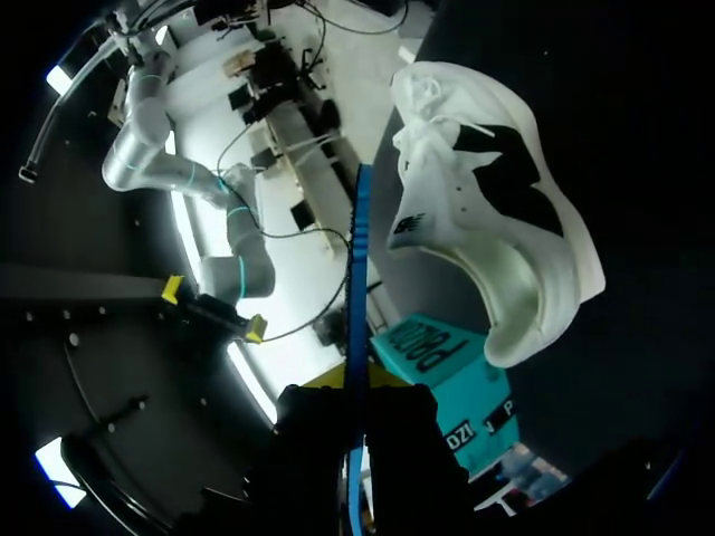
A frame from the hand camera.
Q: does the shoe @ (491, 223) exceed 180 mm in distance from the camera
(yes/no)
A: No.
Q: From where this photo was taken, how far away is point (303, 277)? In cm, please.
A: 312.4 cm.
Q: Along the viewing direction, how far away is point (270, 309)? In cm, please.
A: 307.5 cm.
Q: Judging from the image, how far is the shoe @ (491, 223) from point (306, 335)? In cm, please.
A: 320.7 cm.
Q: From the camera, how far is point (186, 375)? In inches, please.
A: 90.2 in.
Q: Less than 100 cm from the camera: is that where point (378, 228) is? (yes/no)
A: Yes.
